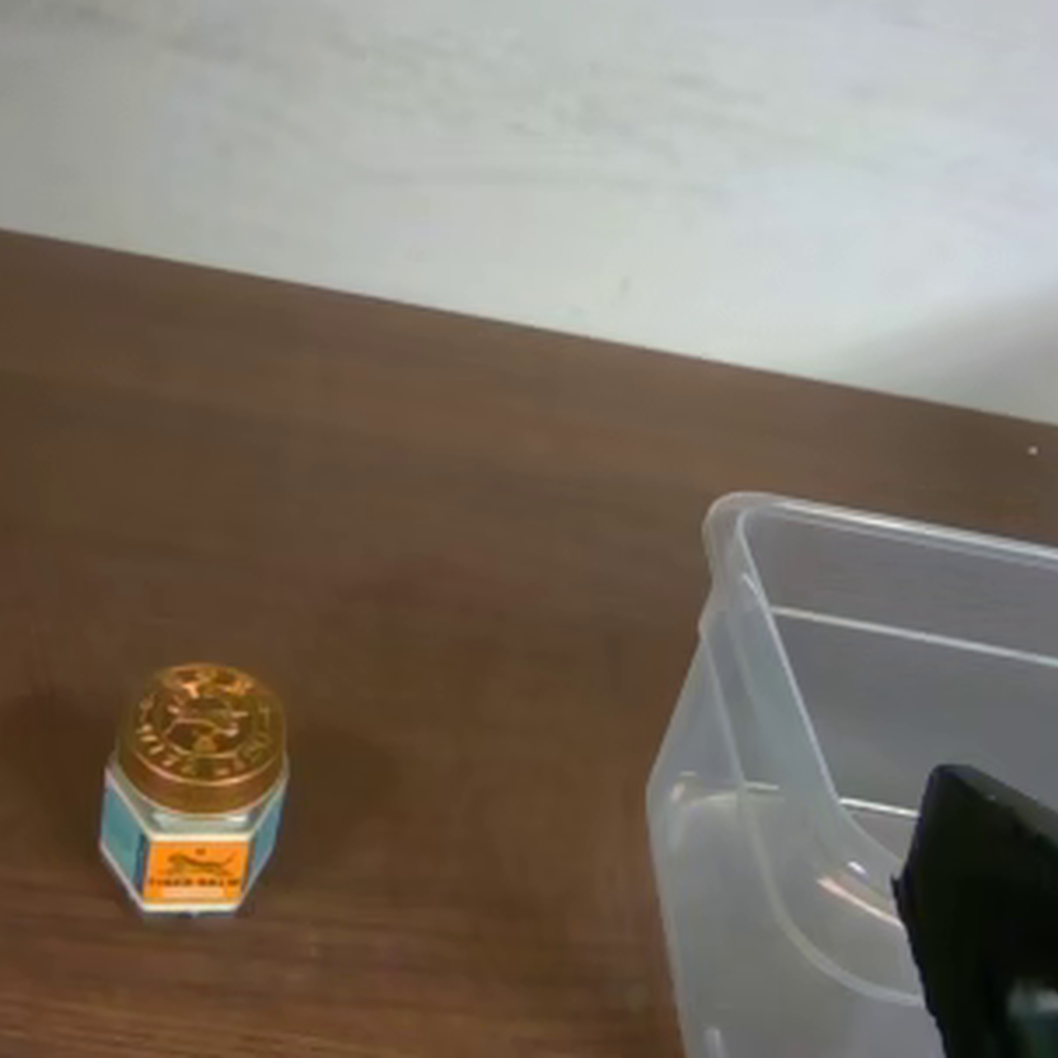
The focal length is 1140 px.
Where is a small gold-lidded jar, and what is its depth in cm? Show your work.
Location: (200, 759)
Edges: (184, 913), (205, 666)
Apparent size = √((205 - 184)² + (913 - 666)²) = 248 px
True size ≈ 5.9 cm
Depth = focal length · true size / apparent size = 1140 · 5.9 / 248 = 27.1 cm
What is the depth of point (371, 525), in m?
0.437
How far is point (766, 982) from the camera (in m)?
0.221
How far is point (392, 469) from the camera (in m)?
0.473
